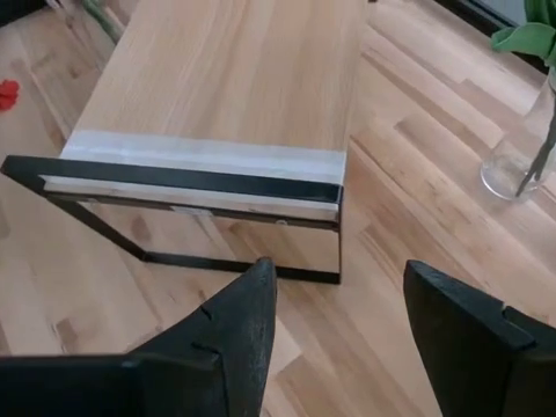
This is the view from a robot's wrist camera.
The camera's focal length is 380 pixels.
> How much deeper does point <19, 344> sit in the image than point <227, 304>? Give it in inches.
approx. 11.8 inches
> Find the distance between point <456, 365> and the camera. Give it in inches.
approx. 2.9 inches
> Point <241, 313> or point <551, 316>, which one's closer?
point <241, 313>
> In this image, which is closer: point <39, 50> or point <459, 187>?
point <459, 187>
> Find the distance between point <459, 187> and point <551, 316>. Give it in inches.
approx. 5.6 inches
